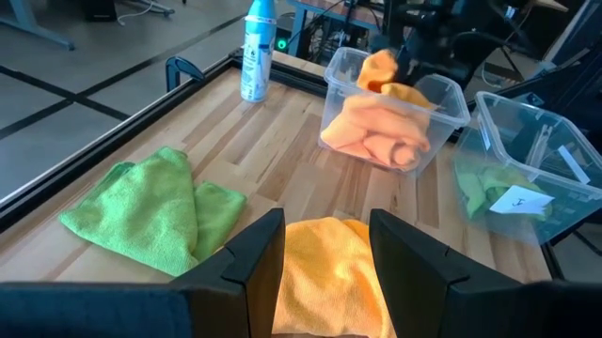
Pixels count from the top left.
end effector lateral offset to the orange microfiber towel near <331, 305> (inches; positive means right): +0.8
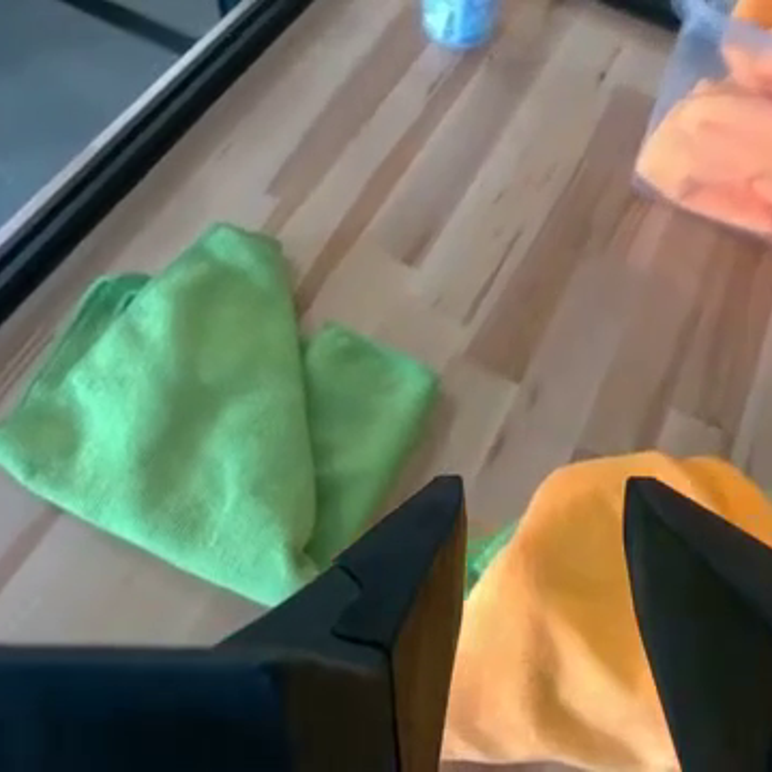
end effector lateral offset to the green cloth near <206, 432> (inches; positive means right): -6.0
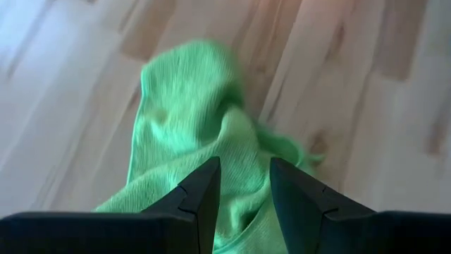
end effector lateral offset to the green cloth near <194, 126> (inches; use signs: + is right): -1.5
